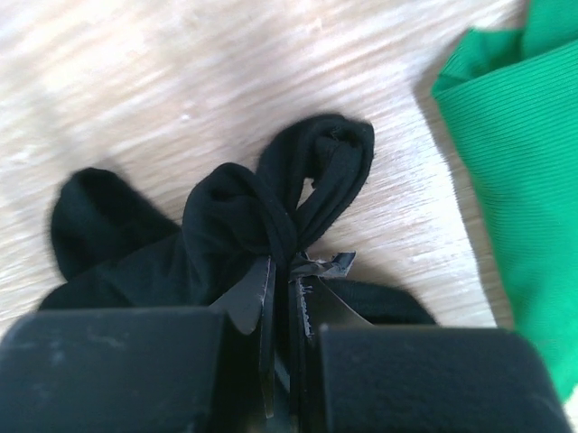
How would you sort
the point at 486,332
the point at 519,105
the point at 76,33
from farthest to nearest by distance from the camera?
the point at 76,33, the point at 519,105, the point at 486,332

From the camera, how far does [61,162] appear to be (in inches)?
7.75

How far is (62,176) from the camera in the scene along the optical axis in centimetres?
20.0

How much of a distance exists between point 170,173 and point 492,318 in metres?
0.190

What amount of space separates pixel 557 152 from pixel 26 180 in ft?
0.855

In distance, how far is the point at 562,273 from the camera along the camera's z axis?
0.454 ft

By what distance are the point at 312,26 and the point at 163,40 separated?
72 millimetres

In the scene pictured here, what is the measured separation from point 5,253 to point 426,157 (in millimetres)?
258

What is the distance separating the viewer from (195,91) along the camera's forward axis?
174mm

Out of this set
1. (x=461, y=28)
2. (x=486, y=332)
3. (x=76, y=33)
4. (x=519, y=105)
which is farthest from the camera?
(x=76, y=33)

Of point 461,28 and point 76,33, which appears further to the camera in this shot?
point 76,33

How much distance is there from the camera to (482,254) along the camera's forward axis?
0.179 meters

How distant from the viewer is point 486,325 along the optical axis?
0.191 m

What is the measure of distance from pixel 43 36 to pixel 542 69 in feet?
0.726

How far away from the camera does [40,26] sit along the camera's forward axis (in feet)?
0.573

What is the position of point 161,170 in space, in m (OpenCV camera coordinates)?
(-0.069, -0.024, 0.190)

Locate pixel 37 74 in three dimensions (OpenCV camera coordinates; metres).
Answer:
(-0.132, -0.074, 0.183)

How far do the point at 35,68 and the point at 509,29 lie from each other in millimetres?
225

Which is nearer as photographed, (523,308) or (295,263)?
(295,263)

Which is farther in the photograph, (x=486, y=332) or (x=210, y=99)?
(x=210, y=99)

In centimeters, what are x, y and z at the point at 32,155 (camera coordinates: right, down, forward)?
(-14.6, -3.4, 19.8)

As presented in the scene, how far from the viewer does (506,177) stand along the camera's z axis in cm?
13.4

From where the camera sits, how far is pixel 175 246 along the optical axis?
16.7 cm
